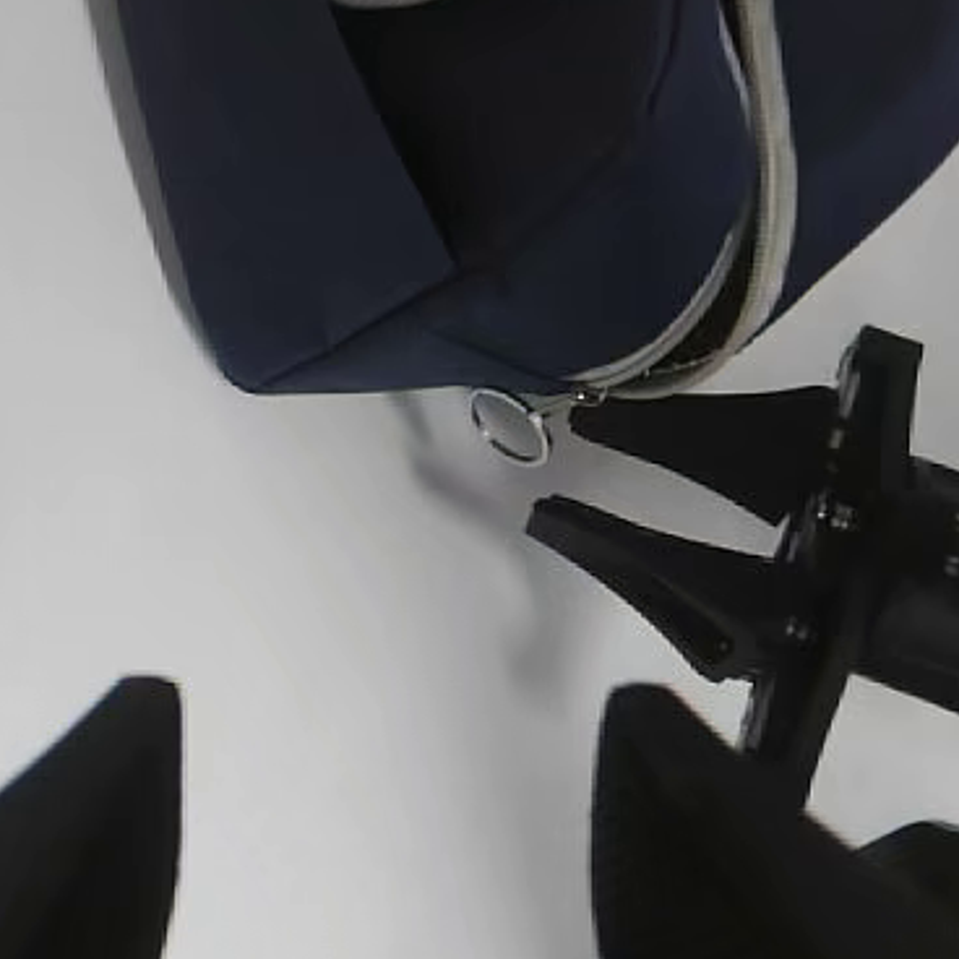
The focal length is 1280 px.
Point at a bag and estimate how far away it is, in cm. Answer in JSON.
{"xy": [527, 152], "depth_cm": 27.6}
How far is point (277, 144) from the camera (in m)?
0.327
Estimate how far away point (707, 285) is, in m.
0.294
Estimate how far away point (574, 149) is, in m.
0.266
